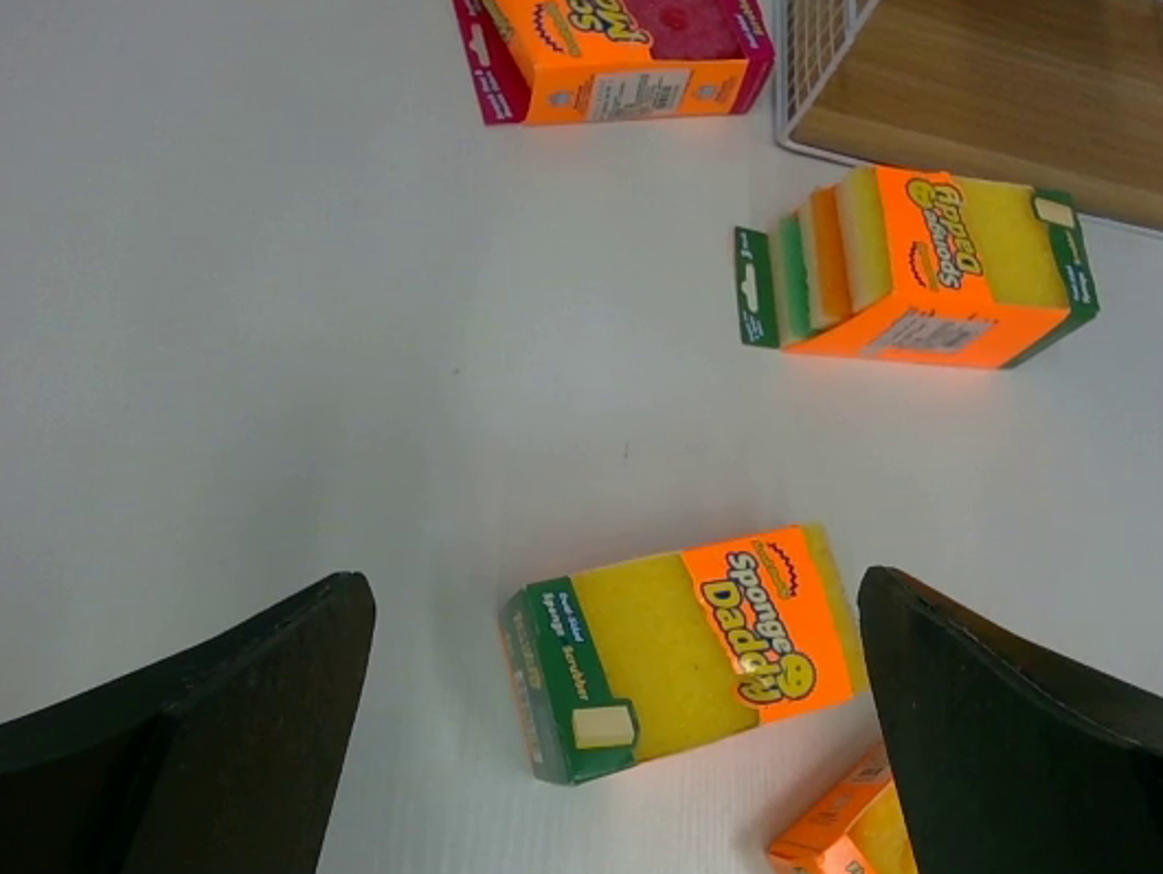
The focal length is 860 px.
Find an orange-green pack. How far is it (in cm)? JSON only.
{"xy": [648, 657], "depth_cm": 30.7}
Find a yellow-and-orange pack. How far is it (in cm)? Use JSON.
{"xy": [848, 866], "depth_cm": 32.7}
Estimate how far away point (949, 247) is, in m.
0.400
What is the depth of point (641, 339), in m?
0.420
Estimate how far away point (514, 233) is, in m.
0.420
